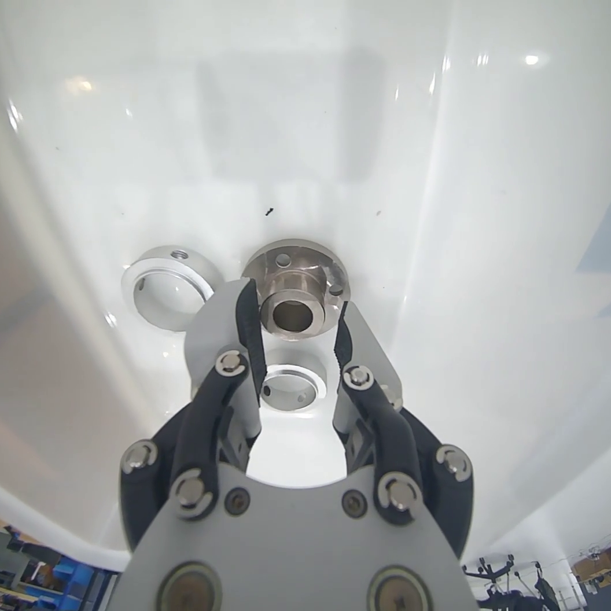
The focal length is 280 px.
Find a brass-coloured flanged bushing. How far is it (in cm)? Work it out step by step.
Pixel: (296, 290)
Edge pixels: (280, 240), (319, 334)
Apparent size = √((319 − 280)² + (334 − 240)²) = 102 px
Physical size ≈ 4.7 cm
Distance from the camera = focal length × physical size / apparent size = 280 × 4.7 / 102 = 12.9 cm
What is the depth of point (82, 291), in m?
0.153
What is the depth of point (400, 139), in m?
0.106
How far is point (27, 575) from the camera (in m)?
2.592
